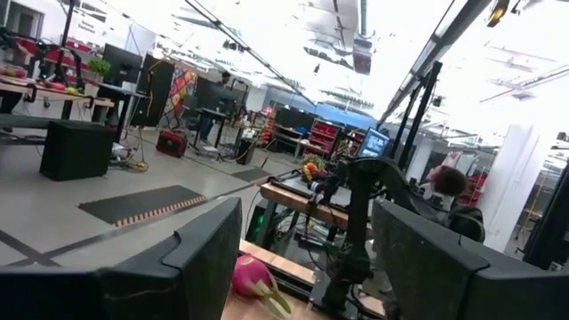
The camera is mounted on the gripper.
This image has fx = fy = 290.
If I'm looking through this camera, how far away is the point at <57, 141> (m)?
2.77
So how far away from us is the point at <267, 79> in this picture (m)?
5.58
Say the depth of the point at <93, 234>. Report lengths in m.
2.18
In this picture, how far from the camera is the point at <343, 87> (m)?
5.31
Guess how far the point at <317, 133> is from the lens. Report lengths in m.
5.52
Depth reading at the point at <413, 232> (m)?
0.08
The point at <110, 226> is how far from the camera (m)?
2.37
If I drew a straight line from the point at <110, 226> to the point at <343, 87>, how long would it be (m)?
4.32
